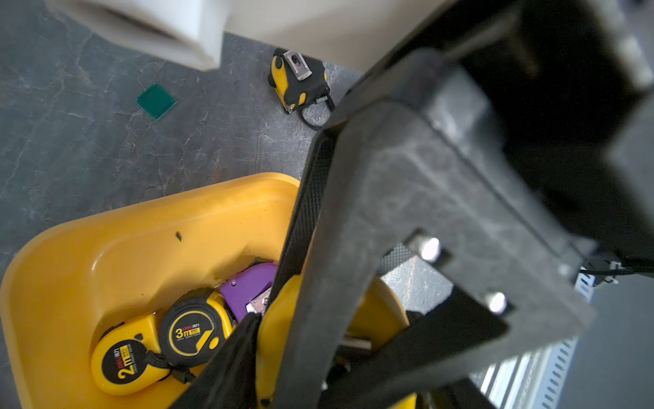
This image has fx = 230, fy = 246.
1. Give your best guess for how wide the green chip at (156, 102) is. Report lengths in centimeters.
It measures about 3.0 cm.
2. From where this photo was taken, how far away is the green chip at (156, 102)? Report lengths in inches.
Around 10.0 in.
